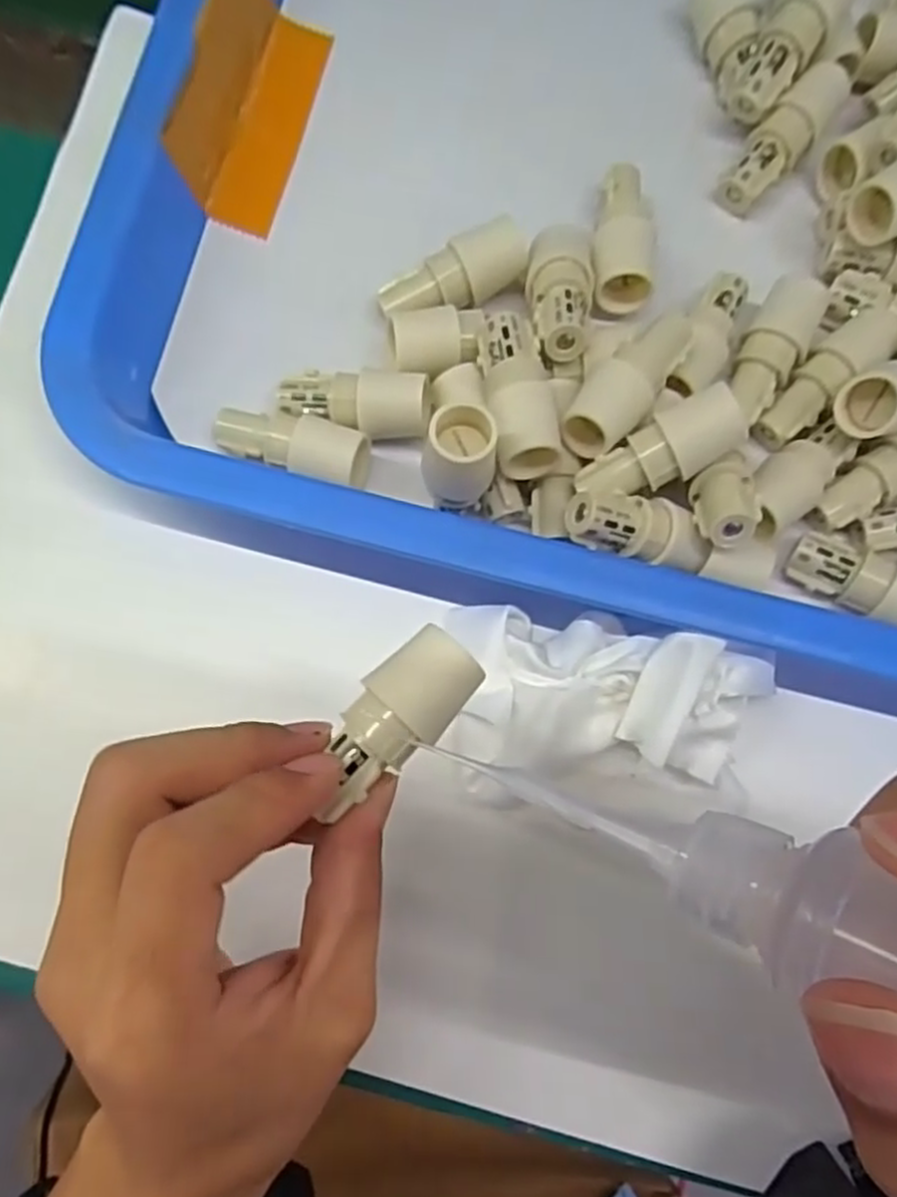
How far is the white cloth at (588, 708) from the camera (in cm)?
25.1
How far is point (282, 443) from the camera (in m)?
0.255
